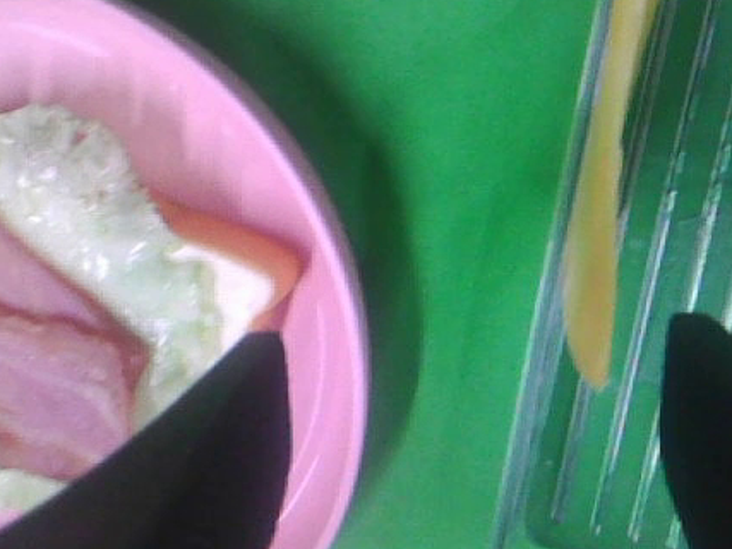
Q: How much should the hand move in the plane perpendicular to the gripper's axis to point right at the plate at (6, 38)?
A: Left: 12.1cm and up: 2.0cm
Q: What is the distance between the camera and the plate at (6, 38)?
A: 23.5cm
